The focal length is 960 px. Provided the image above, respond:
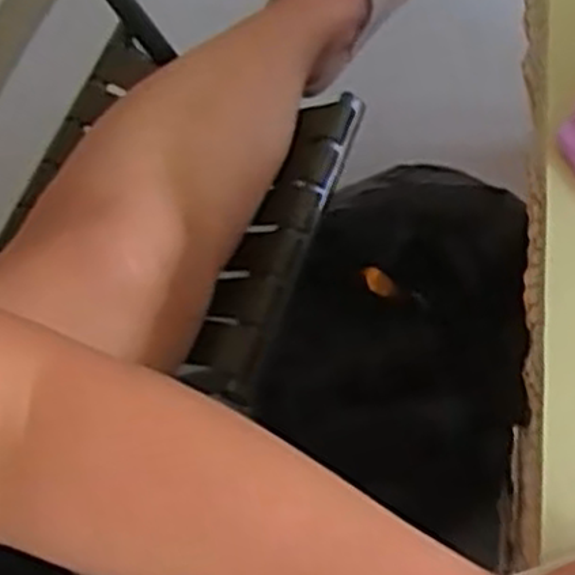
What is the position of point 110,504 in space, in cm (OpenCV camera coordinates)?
(-6.5, 8.2, 36.7)

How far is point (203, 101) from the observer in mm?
769

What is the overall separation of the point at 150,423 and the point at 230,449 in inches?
1.26

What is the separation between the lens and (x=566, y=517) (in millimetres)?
445

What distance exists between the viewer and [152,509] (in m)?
0.367

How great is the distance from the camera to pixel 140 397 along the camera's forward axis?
0.377 m

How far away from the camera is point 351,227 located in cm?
90.9

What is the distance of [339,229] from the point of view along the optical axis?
911 mm

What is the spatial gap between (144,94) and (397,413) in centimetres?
33.0

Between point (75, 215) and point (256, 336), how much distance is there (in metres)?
0.169

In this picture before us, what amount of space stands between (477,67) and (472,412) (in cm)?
76.7

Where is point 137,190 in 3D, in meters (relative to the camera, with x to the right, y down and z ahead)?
(-0.095, -0.062, 0.654)

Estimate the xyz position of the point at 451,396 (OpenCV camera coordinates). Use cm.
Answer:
(14.0, 9.3, 80.0)

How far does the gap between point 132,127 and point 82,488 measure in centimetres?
41.8

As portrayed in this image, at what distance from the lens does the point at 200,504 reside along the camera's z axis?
14.42 inches

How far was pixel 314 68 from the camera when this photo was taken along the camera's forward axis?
0.954m

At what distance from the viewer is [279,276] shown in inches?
30.52
